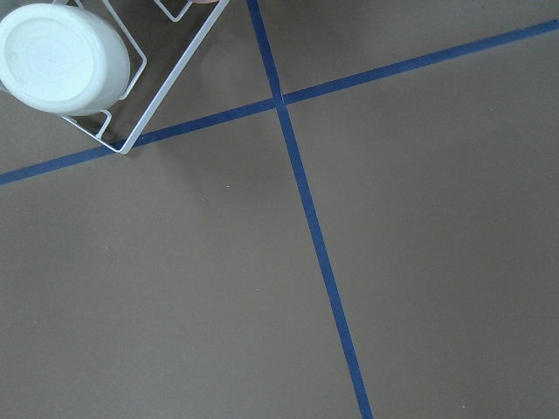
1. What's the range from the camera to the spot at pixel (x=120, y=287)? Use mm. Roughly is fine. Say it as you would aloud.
Three hundred eighty-two millimetres
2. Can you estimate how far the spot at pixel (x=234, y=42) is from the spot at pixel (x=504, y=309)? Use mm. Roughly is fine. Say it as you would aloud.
Three hundred fifty-three millimetres
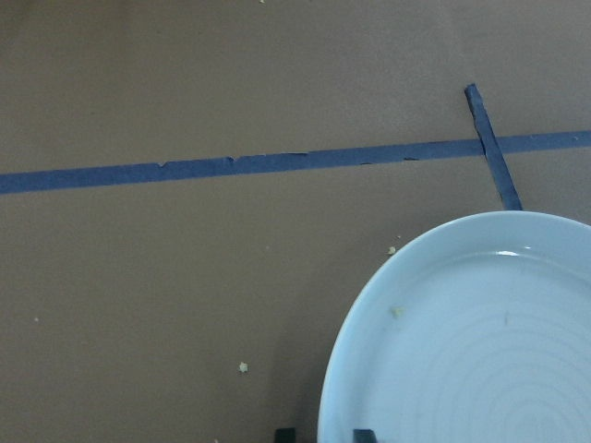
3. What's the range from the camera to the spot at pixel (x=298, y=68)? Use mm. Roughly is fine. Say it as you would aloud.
Two hundred thirty millimetres
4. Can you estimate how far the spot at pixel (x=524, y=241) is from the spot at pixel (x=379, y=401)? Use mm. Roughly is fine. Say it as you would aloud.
Ninety-six millimetres
